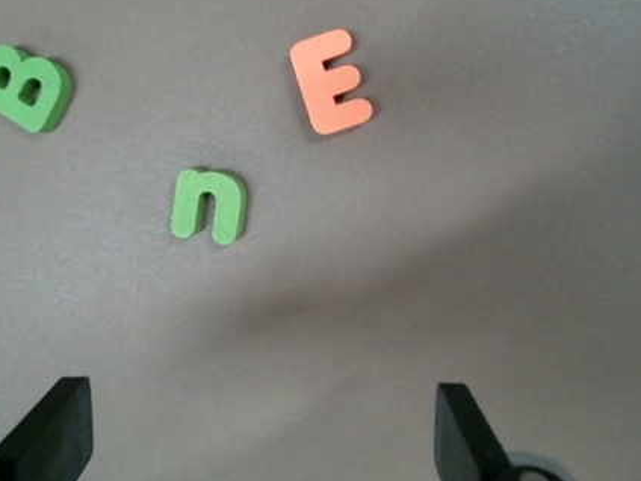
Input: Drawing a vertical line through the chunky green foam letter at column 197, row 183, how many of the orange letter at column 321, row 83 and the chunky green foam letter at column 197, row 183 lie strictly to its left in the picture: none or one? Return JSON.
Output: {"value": "none"}
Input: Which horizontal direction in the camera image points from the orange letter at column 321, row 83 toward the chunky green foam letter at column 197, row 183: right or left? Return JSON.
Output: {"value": "left"}
